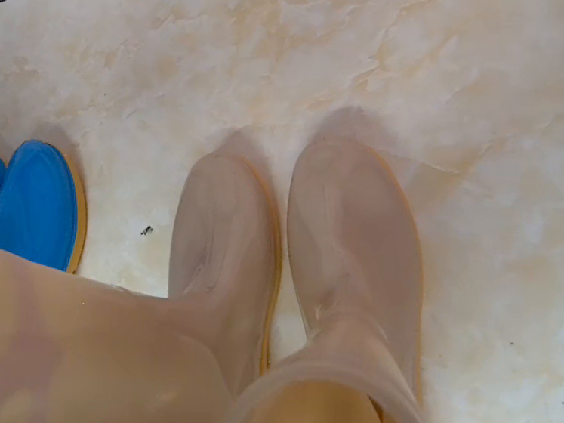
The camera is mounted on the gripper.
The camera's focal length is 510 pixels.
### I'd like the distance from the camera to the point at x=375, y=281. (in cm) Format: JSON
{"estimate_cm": 32.9}

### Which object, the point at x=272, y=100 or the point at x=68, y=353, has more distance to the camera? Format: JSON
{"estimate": "point at x=272, y=100"}

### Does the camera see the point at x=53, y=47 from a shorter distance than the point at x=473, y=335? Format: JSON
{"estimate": false}

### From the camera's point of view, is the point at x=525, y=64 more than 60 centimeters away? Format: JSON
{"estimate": false}

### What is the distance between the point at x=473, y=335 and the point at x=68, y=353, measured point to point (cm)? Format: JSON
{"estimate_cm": 25.3}

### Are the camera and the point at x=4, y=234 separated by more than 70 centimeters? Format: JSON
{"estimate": false}

